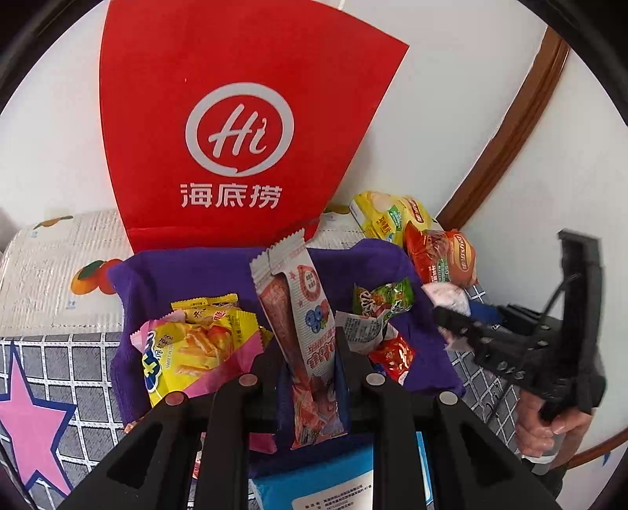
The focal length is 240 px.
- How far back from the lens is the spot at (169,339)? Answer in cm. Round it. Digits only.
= 11
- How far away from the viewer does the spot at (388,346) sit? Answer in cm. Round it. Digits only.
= 24
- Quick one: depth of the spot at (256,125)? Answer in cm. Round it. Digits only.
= 15
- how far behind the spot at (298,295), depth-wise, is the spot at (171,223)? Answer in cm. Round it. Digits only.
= 12
